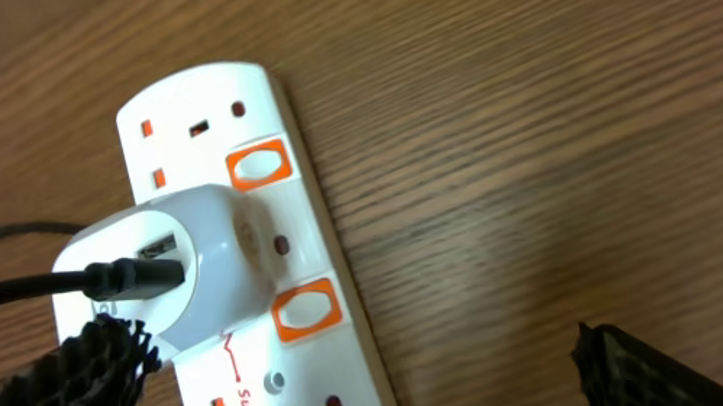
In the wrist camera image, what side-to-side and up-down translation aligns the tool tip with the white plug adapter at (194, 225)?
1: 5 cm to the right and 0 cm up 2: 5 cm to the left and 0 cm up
2

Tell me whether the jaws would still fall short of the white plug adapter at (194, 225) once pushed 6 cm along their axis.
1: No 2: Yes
1

